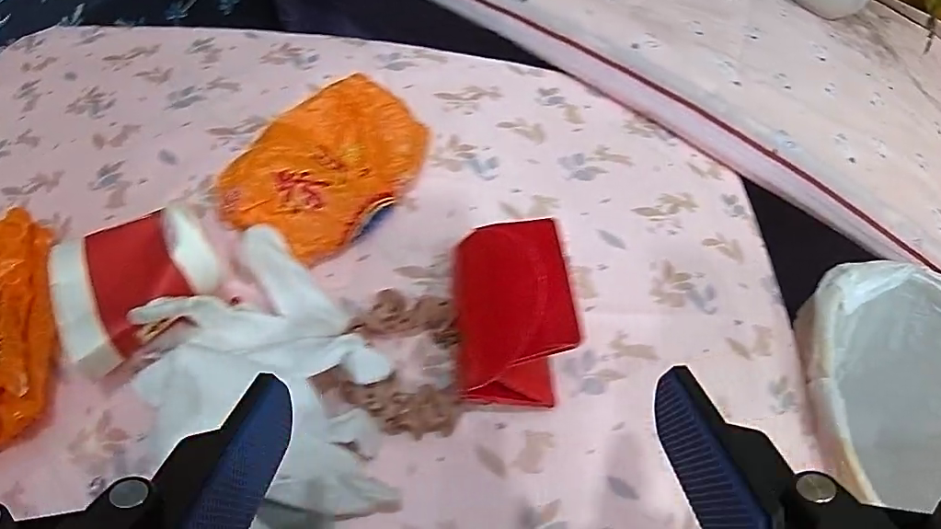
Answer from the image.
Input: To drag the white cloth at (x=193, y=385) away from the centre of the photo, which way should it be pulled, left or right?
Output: Left.
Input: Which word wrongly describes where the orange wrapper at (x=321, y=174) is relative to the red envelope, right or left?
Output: Right.
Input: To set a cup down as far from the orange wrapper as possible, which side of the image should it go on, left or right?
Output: Right.
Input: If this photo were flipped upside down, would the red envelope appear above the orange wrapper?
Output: Yes.
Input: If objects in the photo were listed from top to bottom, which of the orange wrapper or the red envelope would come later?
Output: The red envelope.
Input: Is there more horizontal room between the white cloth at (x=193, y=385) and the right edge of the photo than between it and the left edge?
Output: Yes.
